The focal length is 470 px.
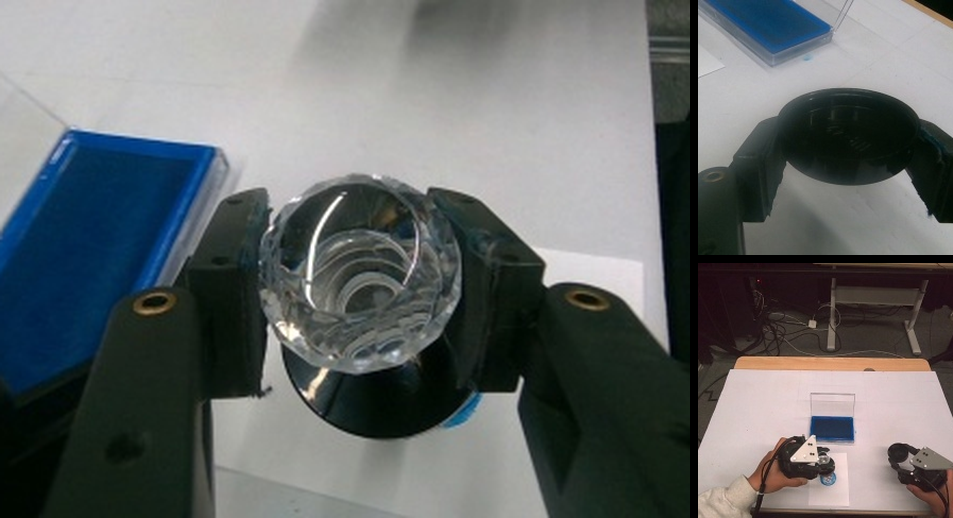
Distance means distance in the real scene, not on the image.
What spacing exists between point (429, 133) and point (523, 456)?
144mm

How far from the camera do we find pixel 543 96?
228 mm

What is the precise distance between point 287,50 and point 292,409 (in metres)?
0.196

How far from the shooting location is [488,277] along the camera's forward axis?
0.269 feet

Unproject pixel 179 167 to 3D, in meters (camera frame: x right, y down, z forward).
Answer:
(-0.076, -0.042, 0.212)

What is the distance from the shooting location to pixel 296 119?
9.36 inches

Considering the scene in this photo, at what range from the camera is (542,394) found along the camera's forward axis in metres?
0.078

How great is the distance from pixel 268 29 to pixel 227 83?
0.047m

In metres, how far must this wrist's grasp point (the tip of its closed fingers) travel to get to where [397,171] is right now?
0.116

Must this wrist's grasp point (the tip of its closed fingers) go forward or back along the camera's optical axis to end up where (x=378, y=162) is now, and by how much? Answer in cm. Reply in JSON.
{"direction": "forward", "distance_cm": 11.1}

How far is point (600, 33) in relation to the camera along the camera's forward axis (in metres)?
0.243

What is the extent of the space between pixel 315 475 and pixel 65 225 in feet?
0.497

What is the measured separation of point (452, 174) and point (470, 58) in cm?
7.4

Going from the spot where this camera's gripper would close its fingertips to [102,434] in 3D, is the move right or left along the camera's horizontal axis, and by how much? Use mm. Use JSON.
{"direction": "left", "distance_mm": 27}

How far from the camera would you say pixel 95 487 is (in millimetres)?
46

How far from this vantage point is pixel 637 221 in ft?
0.631

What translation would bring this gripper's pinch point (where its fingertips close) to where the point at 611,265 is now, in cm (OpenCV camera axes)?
(10.2, 0.7, 7.6)

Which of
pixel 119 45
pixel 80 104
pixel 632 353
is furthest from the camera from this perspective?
pixel 119 45

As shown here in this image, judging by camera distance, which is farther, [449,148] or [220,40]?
[220,40]

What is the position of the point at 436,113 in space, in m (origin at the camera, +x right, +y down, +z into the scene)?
(0.044, -0.071, 0.230)

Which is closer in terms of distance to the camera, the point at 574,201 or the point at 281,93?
the point at 574,201

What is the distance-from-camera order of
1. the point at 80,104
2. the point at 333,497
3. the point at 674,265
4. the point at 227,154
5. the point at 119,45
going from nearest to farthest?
1. the point at 333,497
2. the point at 674,265
3. the point at 227,154
4. the point at 80,104
5. the point at 119,45

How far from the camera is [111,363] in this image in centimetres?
6.3

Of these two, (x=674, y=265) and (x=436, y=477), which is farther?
(x=674, y=265)

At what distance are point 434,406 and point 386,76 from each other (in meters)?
0.192

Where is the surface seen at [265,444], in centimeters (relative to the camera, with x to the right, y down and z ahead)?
(-2.8, 6.6, 16.6)

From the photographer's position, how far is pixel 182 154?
0.706 feet
